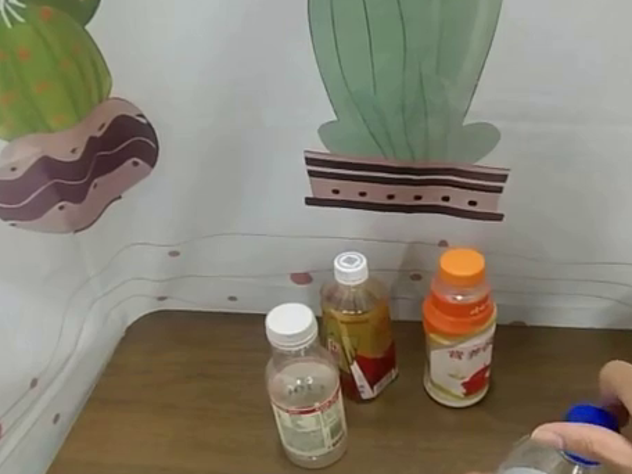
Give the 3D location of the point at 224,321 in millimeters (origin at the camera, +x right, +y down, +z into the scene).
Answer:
(-108, 114, 811)

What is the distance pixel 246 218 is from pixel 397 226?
0.507 feet

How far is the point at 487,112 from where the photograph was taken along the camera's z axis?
542 mm

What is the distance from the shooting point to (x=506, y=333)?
2.411 ft

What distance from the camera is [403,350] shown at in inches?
28.76

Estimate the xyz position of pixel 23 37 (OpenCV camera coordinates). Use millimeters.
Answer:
(-213, -163, 502)

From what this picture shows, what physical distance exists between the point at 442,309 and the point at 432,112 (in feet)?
0.64

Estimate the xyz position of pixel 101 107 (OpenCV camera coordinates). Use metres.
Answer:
(-0.186, -0.126, 0.597)

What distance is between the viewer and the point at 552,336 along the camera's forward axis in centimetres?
72.1

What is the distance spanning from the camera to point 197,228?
0.71 metres

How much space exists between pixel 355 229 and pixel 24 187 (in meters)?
0.30

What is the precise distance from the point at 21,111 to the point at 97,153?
0.286ft

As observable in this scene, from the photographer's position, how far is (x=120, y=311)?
78.7cm

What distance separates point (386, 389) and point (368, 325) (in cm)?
11.7

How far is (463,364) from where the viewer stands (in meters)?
0.61

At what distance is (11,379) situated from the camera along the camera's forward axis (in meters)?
0.61

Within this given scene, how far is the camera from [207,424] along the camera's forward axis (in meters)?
0.68
